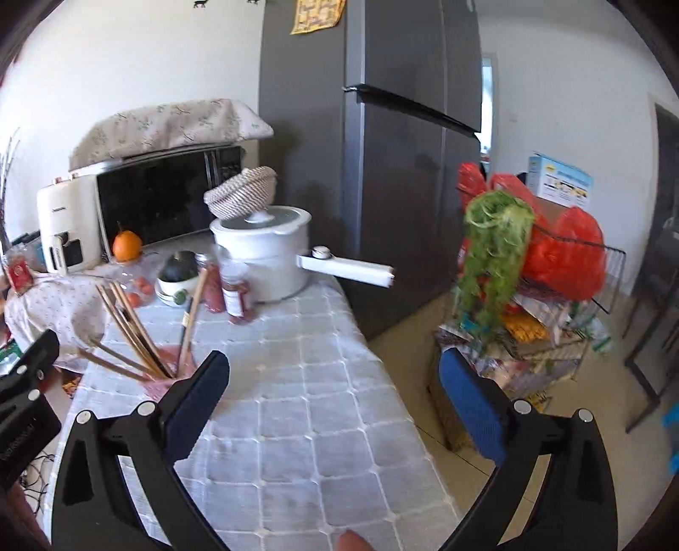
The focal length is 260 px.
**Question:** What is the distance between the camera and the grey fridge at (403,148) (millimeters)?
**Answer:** Estimated at 666 millimeters.

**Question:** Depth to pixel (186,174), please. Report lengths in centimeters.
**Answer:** 60.3 centimeters or so.

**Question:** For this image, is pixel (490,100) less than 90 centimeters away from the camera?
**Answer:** No.

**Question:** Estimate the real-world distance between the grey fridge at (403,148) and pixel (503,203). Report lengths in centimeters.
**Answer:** About 45.7 centimeters.

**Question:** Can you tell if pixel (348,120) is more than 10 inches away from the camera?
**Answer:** Yes.

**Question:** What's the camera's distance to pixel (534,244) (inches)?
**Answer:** About 10.5 inches.

